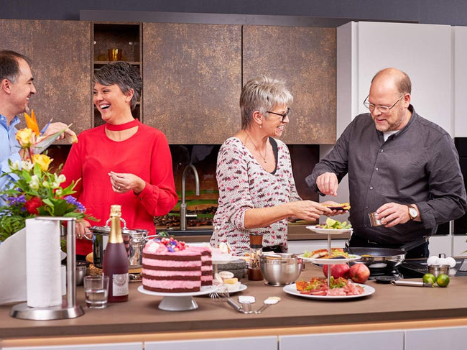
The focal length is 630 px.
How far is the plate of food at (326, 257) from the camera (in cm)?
213.1
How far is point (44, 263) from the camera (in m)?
1.804
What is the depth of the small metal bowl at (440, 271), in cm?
234.2
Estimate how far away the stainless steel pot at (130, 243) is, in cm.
228.1
